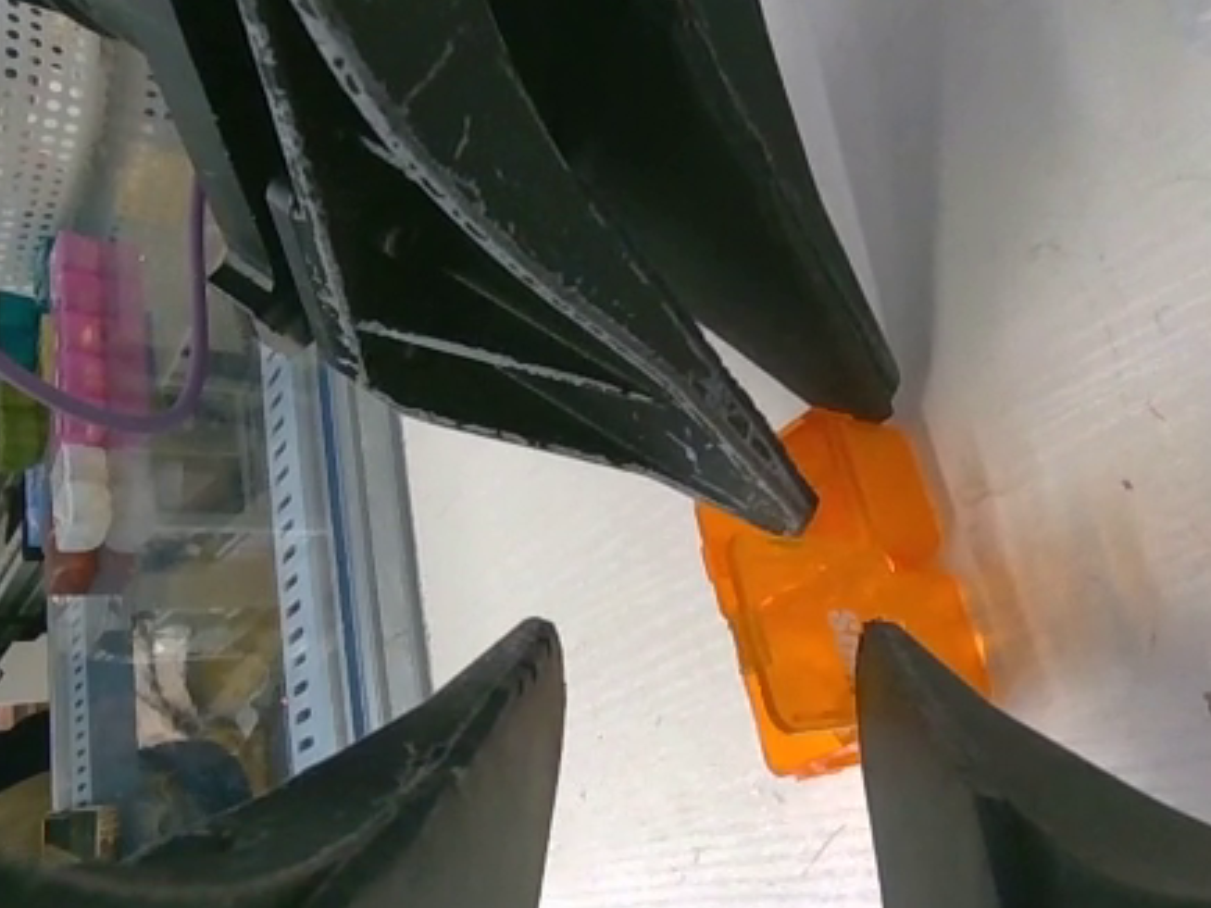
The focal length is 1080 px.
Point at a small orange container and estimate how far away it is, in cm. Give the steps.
Position in the image: (801, 598)
Edge pixels: (730, 623), (940, 550)
Apparent size = √((940 - 730)² + (623 - 550)²) = 222 px
True size ≈ 4.0 cm
Depth = focal length × true size / apparent size = 1080 × 4.0 / 222 = 19.5 cm
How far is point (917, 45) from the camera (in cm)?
20.3
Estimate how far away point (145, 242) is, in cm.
70.5
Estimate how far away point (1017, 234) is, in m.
0.186
